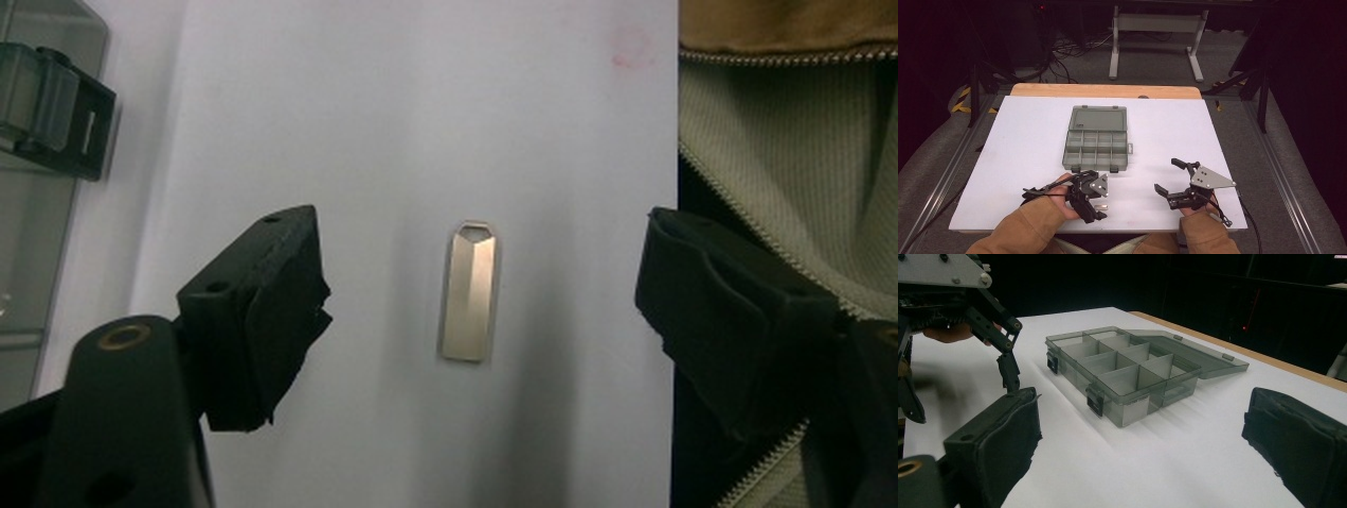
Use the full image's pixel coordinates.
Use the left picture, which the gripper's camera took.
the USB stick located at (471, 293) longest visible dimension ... 1.5 inches
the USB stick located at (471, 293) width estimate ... 0.5 inches
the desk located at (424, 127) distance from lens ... 5.4 inches
